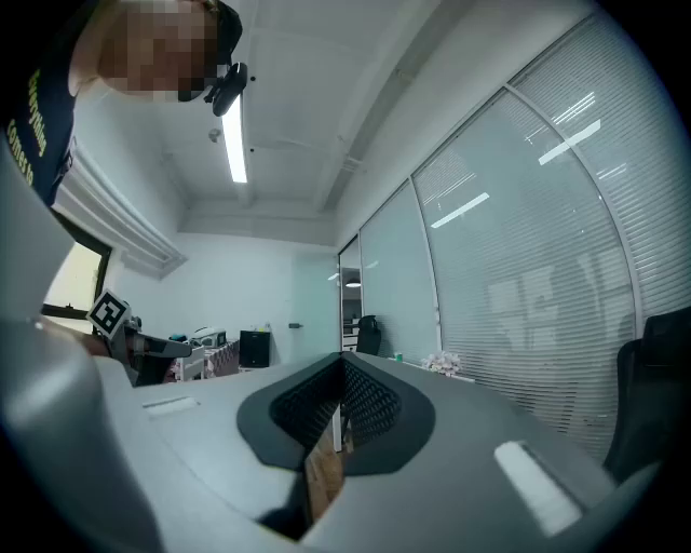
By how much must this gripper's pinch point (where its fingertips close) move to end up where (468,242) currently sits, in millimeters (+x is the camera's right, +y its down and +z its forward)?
(782, -246, 770)

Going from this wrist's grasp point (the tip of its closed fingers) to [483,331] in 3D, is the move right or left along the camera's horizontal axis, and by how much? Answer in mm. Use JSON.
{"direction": "right", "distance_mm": 794}

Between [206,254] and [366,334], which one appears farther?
[206,254]

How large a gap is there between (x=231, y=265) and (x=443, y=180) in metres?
3.087

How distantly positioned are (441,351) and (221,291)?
3001mm

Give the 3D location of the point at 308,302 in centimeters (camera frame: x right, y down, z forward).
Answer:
(-64.4, 52.0, 276.3)

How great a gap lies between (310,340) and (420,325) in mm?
1976

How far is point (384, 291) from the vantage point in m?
1.693

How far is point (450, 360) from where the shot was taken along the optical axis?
25.50 inches

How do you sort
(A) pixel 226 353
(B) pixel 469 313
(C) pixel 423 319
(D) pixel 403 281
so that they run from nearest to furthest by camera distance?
(B) pixel 469 313 → (C) pixel 423 319 → (D) pixel 403 281 → (A) pixel 226 353

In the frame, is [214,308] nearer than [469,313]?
No

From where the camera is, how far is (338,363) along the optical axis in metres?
0.099

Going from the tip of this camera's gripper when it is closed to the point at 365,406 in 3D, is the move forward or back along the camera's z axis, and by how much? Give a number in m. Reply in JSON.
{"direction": "back", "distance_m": 0.032}

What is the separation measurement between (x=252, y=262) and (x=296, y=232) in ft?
3.364

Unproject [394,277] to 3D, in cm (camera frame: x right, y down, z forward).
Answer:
(48.5, 3.9, 155.9)

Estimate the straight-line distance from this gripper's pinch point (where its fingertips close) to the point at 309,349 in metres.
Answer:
2.807

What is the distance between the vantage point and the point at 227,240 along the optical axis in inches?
99.37

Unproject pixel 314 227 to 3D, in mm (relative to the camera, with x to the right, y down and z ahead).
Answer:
(-633, -949, 3274)

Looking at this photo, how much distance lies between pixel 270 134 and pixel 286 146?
0.296m

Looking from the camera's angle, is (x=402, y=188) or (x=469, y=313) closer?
(x=469, y=313)

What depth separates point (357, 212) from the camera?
244.0cm

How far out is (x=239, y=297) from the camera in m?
2.370

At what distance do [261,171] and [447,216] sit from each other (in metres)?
2.919

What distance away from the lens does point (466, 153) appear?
2.696 feet

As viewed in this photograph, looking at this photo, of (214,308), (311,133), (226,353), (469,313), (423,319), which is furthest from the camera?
(214,308)

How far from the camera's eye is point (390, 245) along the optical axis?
5.447ft

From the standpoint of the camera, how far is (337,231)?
3.273 metres
